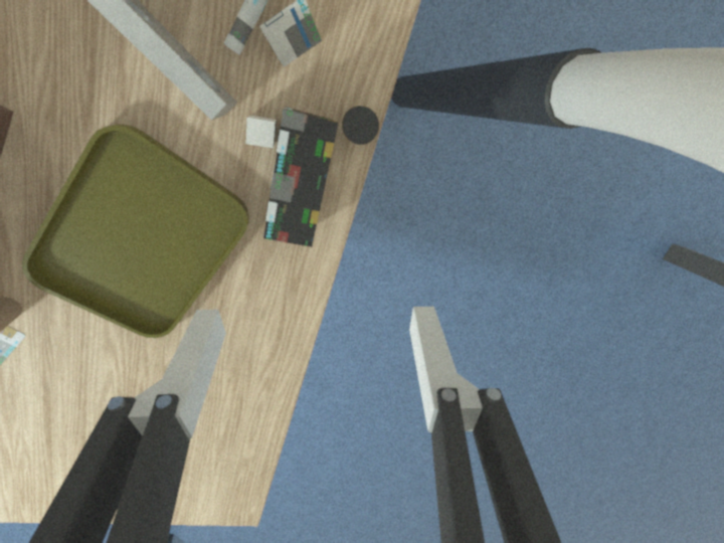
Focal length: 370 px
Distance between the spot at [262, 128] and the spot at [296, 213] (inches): 3.8 in
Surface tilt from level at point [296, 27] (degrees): 49°
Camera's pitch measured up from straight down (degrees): 27°
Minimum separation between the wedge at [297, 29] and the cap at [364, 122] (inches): 2.9 in
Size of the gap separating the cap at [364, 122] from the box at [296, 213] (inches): 0.5 in
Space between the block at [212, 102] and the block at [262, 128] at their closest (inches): 0.7 in
